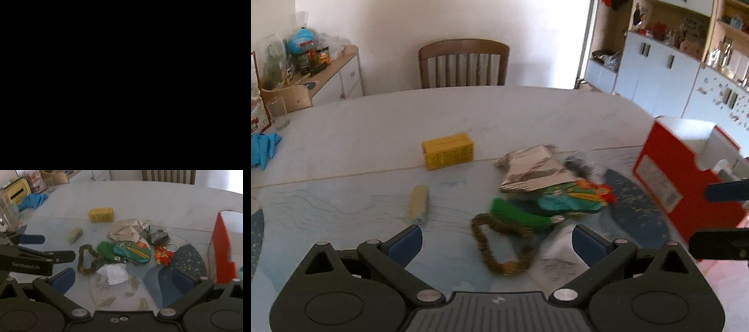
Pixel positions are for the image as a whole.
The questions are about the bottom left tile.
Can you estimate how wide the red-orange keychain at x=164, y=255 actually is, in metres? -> About 0.037 metres
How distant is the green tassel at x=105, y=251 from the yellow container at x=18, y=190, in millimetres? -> About 661 millimetres
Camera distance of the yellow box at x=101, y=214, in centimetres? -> About 43.2 centimetres
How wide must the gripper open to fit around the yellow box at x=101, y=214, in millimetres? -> About 45 millimetres
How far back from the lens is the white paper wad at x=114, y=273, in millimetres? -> About 279 millimetres
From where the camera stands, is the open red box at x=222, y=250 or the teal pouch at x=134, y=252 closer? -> The open red box
